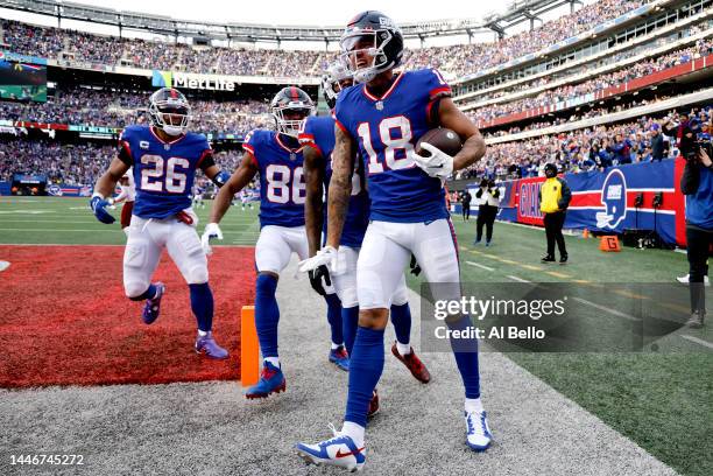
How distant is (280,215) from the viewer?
12.7 ft

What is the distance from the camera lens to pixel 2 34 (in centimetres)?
4934

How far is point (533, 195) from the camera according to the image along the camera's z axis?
18.9 meters

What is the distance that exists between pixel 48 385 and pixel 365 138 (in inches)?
107

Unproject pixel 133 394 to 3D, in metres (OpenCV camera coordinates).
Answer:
(-1.47, 1.03, 3.17)

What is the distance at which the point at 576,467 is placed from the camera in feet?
7.52

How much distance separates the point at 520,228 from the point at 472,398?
16715 millimetres

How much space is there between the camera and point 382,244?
265 centimetres

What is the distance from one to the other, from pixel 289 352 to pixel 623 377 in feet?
8.59

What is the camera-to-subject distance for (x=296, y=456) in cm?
242

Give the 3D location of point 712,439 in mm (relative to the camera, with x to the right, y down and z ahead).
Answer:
(1868, 1055, 2525)

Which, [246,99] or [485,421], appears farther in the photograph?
[246,99]

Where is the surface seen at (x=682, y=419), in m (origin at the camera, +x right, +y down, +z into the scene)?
(1.87, 1.04, 2.77)

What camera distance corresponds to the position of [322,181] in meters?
3.27

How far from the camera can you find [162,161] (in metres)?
4.43

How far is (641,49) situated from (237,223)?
1367 inches

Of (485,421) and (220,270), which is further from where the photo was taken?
(220,270)

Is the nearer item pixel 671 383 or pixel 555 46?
pixel 671 383

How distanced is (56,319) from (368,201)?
380 centimetres

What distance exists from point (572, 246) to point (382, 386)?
10359mm

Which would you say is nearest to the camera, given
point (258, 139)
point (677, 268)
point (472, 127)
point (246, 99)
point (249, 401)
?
point (472, 127)

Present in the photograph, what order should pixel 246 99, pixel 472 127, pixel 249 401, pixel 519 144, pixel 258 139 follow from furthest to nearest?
1. pixel 246 99
2. pixel 519 144
3. pixel 258 139
4. pixel 249 401
5. pixel 472 127

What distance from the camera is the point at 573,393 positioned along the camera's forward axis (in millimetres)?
3197
